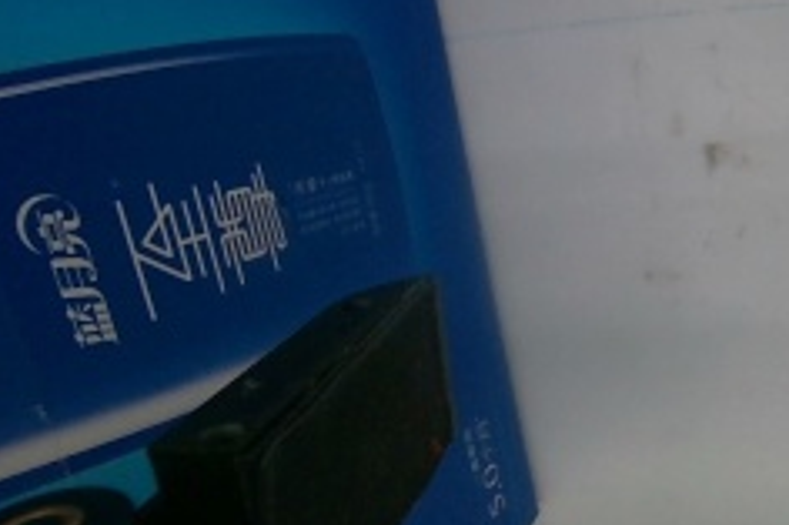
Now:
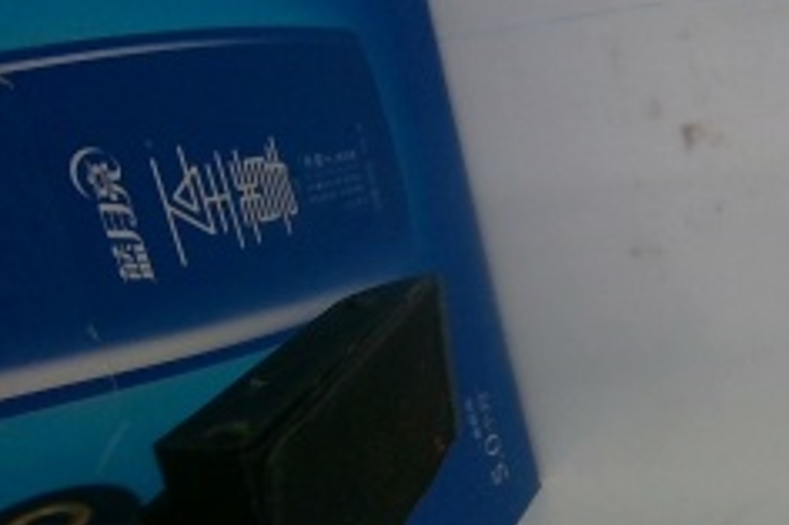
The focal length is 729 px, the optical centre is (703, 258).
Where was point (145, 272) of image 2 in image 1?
[106, 334]
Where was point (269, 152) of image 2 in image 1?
[255, 180]
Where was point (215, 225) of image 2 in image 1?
[191, 270]
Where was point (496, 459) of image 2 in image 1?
[494, 491]
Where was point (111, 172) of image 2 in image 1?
[68, 220]
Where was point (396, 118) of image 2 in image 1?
[398, 130]
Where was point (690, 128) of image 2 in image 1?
[714, 148]
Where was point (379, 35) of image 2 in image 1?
[382, 38]
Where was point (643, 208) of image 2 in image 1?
[659, 230]
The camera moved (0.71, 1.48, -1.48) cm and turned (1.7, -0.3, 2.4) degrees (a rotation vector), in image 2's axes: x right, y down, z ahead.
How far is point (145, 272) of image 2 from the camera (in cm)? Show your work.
Match in image 1: (106, 334)
Lens distortion: small
Without the rotation = (106, 334) rotated by (-1.7, 0.3, -2.4) degrees = (114, 380)
Disparity in y = 380 - 272 = 108 px
Pixels from centre = 380 - 258 = 122 px
Depth = (focal length * move down - pixels from centre * move ahead) / disparity = (729 * 1.48 - 122 * (-1.48)) / 108 = (1078.92 - (-180.56)) / 108 = 1259.48 / 108 = 11.7 cm
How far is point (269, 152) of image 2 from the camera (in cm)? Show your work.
Match in image 1: (255, 180)
Lens distortion: small
Without the rotation = (255, 180) rotated by (-1.7, 0.3, -2.4) degrees = (259, 221)
Disparity in y = 221 - 152 = 69 px
Pixels from centre = 221 - 258 = -37 px
Depth = (focal length * move down - pixels from centre * move ahead) / disparity = (729 * 1.48 - (-37) * (-1.48)) / 69 = (1078.92 - 54.76) / 69 = 1024.16 / 69 = 14.8 cm
